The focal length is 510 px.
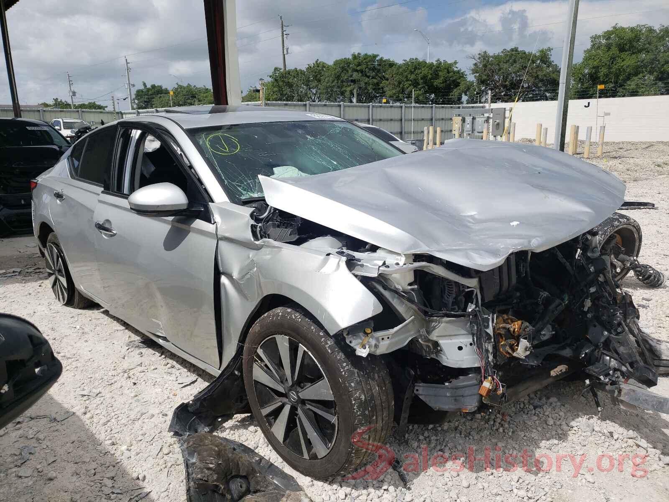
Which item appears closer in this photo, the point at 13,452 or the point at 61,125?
the point at 13,452

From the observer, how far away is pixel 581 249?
2709mm

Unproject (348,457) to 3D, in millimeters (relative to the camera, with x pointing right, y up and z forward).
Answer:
(61, -864, 2146)

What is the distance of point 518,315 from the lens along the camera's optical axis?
2.57 meters

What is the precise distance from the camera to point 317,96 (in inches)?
2643

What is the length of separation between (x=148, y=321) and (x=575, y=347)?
2.49 m

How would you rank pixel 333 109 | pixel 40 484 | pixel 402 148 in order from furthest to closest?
pixel 333 109
pixel 402 148
pixel 40 484

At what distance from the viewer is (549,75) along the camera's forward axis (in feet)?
155

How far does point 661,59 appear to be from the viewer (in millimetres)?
54281

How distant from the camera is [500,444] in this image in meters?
2.60

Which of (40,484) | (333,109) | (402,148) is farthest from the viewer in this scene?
(333,109)

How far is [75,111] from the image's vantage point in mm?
35344

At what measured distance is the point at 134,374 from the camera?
355 centimetres

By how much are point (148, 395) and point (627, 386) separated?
2.72m

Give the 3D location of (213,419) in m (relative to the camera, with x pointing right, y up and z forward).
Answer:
(-0.64, -0.89, 2.71)

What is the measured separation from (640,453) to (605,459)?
0.63 ft

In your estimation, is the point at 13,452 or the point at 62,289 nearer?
the point at 13,452

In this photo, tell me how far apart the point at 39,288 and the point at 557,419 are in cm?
525

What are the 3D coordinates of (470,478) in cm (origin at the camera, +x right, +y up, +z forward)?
(63, -106, 238)

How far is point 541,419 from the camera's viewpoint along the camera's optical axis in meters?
2.79

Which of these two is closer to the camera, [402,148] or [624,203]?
[624,203]

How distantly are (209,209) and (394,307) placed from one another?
47.3 inches

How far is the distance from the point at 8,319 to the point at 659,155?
78.1 ft
